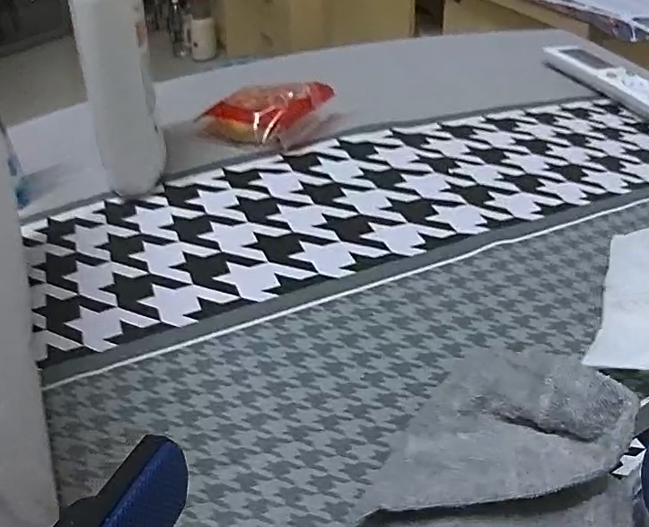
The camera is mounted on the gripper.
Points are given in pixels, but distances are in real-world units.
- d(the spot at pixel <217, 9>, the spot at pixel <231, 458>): 271.3 cm
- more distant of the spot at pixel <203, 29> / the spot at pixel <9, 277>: The spot at pixel <203, 29>
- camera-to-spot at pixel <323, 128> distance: 35.0 cm
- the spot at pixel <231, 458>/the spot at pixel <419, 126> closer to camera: The spot at pixel <231, 458>
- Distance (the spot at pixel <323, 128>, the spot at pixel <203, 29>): 251.2 cm
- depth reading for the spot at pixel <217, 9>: 249.6 cm
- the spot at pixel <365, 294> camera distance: 23.4 cm
